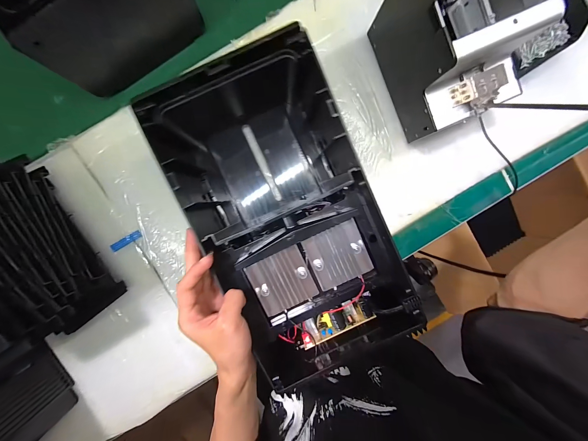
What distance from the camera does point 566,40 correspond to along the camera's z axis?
360 mm

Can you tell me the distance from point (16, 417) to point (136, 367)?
0.134 metres

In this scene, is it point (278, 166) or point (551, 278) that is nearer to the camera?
point (551, 278)

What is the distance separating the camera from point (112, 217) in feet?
1.237

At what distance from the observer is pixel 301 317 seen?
1.033 ft

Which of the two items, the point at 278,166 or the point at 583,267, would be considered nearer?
the point at 583,267

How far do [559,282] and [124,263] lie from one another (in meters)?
0.550

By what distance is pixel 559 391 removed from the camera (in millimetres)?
215

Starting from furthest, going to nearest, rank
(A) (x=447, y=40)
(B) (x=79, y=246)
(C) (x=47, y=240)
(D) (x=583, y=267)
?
(B) (x=79, y=246) > (C) (x=47, y=240) > (A) (x=447, y=40) > (D) (x=583, y=267)

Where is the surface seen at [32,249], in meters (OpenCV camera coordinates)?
(-0.311, 0.034, 0.295)

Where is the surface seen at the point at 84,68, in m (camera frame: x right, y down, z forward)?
(-0.269, -0.194, 0.317)

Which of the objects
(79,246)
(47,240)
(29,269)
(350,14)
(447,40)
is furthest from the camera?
(350,14)

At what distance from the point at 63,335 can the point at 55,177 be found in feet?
0.800

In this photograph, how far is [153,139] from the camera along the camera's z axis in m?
0.308

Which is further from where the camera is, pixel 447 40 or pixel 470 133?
pixel 470 133

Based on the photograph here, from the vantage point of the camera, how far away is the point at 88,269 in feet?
1.134

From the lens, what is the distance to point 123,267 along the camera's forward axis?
38.3cm

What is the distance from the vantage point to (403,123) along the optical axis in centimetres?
38.8

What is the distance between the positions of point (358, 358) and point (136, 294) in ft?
1.141

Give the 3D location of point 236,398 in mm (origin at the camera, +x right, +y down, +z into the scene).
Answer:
(-64, 199, 276)

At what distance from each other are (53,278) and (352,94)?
48.2 centimetres

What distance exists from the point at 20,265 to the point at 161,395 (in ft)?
0.969

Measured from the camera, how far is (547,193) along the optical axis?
0.881 metres
